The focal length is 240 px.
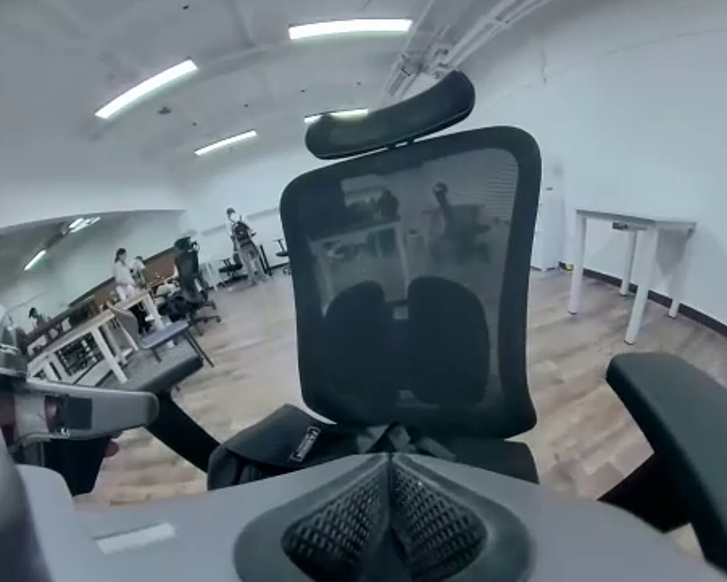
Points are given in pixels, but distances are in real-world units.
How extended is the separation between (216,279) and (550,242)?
21.500ft

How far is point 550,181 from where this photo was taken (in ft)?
7.088

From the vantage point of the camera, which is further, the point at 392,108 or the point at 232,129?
the point at 232,129

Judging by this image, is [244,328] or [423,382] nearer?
[423,382]

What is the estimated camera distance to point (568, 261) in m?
2.258

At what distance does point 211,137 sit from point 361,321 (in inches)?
239.91

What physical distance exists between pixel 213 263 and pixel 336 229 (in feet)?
19.942

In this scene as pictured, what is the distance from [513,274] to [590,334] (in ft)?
4.796

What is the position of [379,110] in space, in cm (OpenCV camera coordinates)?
(2.8, -41.0, 50.0)

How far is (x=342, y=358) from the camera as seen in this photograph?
18.45 inches

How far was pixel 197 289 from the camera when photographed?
2.828 metres

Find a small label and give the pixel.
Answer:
[305,444]

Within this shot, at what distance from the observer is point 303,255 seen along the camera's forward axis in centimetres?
52.8

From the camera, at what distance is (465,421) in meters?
0.375

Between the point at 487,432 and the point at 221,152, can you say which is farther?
the point at 221,152

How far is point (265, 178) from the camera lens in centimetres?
501.7

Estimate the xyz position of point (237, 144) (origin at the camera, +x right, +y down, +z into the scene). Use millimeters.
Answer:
(-2709, -3184, 4725)

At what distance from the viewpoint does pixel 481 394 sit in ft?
1.170
